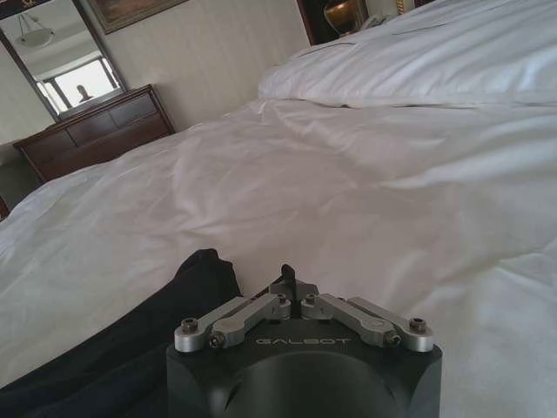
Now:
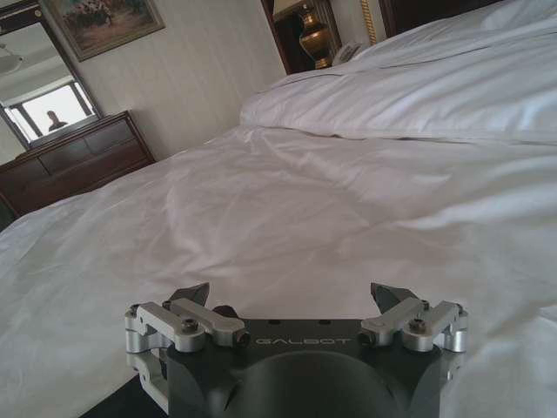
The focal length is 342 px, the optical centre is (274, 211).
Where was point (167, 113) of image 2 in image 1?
[190, 88]
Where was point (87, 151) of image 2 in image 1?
[112, 123]
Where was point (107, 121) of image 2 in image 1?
[131, 94]
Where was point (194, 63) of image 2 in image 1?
[218, 36]
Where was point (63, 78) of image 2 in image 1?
[93, 53]
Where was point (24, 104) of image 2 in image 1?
[56, 79]
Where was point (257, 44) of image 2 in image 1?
[282, 18]
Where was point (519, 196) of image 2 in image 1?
[505, 156]
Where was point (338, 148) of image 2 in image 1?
[343, 116]
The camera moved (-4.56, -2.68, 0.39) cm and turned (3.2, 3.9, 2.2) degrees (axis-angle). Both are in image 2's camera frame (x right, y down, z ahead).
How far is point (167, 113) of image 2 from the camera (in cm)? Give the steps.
Same point in image 1: (190, 88)
Lens distortion: small
Corrected for the turn = (190, 88) rotated by (-3.2, -3.9, -2.2) degrees = (162, 111)
Disparity in x = 162 − 167 = -5 px, too small to triangulate
Estimated depth ≈ 325.8 cm
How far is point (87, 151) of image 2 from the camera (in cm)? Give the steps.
Same point in image 1: (112, 123)
Lens distortion: small
Corrected for the turn = (112, 123) rotated by (-3.2, -3.9, -2.2) degrees = (82, 147)
Disparity in x = 82 − 87 = -5 px, too small to triangulate
Estimated depth ≈ 269.6 cm
